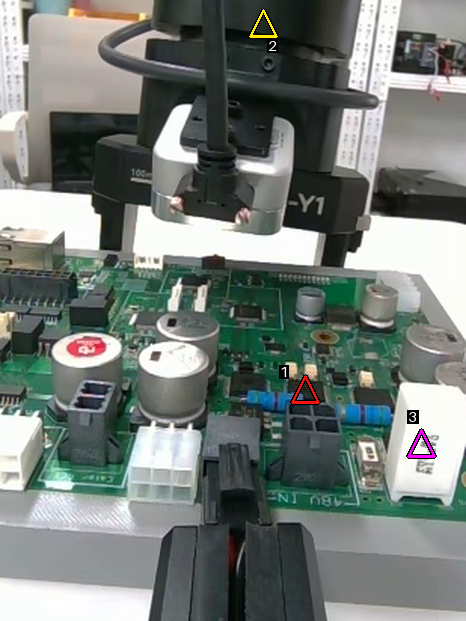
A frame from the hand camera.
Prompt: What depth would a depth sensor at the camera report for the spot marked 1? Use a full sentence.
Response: From where the picture was taken, the spot marked 1 is about 16.6 cm away.

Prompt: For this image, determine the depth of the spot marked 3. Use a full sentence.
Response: The camera sees the spot marked 3 at a depth of 12.4 cm.

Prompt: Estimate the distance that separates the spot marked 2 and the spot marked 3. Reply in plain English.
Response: Straight-line distance, the spot marked 2 to the spot marked 3: 16.9 cm.

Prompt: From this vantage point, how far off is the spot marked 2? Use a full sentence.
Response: Relative to the camera, the spot marked 2 sits at a depth of 21.9 cm.

